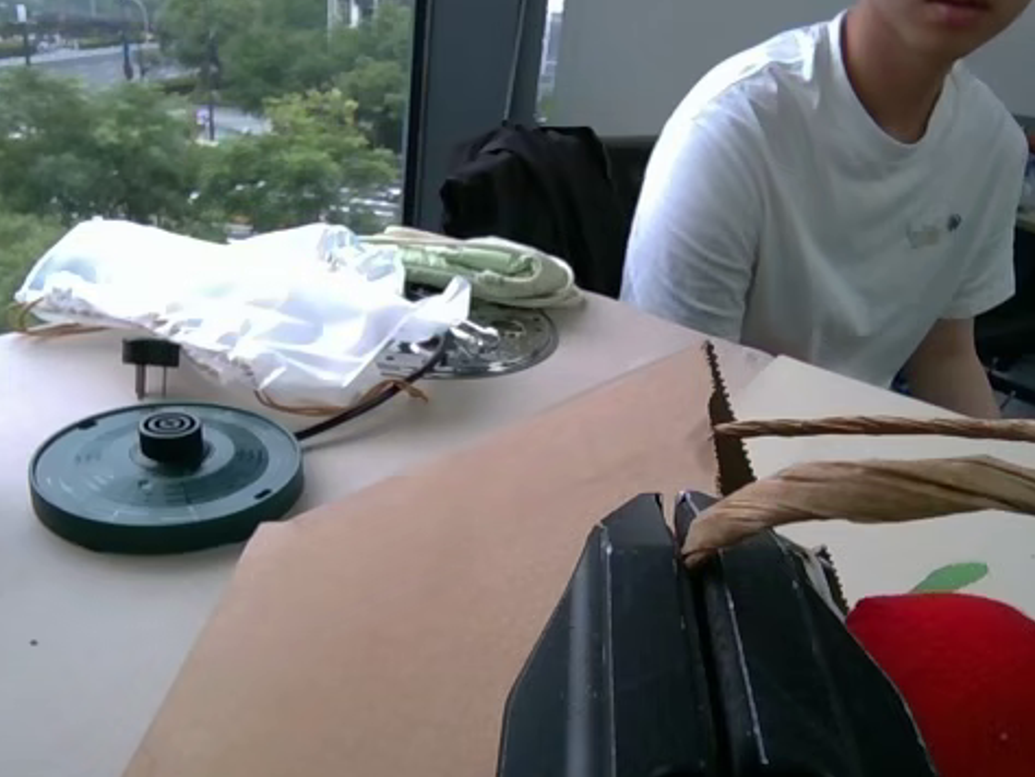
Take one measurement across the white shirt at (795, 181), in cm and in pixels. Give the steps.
Actual size ~ 39.2 cm
Edges: (660, 141), (1011, 247)
Apparent size = sqrt((1011 - 660)**2 + (247 - 141)**2) = 367 px
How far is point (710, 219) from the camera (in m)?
0.825
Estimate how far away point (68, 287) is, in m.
0.551
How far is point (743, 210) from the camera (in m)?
0.833
